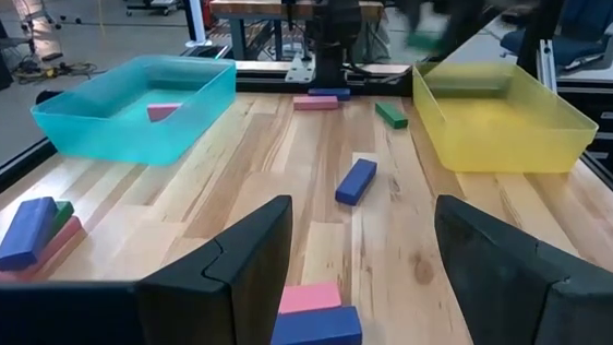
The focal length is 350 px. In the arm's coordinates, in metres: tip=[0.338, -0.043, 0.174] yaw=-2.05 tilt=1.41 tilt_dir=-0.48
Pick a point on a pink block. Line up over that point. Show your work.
Pink block: at (73, 225)
Where the gripper would land: below the picture
Offset right in the picture ≈ -0.271 m
Offset up in the picture ≈ 0.181 m
Picture right, in the arm's axes = (cos(yaw), sin(yaw)) = (cos(-2.05), sin(-2.05)) = (-0.461, -0.887)
Picture up, in the arm's axes = (-sin(yaw), cos(yaw)) = (0.887, -0.461)
Move = offset right × picture right + offset up × picture up = -0.271 × (-0.461, -0.887) + 0.181 × (0.887, -0.461) = (0.285, 0.157) m
Goal = tip + move = (0.338, -0.043) + (0.285, 0.157) = (0.623, 0.114) m
Distance to move = √(0.285² + 0.157²) = 0.325 m
Already lined up (within 0.02 m)? 0.325 ≥ 0.02, so no
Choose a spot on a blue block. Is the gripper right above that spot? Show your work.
Blue block: at (22, 246)
Where the gripper would land: below the picture
Offset right in the picture ≈ -0.261 m
Offset up in the picture ≈ 0.121 m
Picture right, in the arm's axes = (cos(yaw), sin(yaw)) = (cos(-2.05), sin(-2.05)) = (-0.461, -0.887)
Picture up, in the arm's axes = (-sin(yaw), cos(yaw)) = (0.887, -0.461)
Move = offset right × picture right + offset up × picture up = -0.261 × (-0.461, -0.887) + 0.121 × (0.887, -0.461) = (0.228, 0.176) m
Goal = tip + move = (0.338, -0.043) + (0.228, 0.176) = (0.566, 0.133) m
Distance to move = √(0.228² + 0.176²) = 0.288 m
Lined up (within 0.02 m)? 0.288 ≥ 0.02, so no
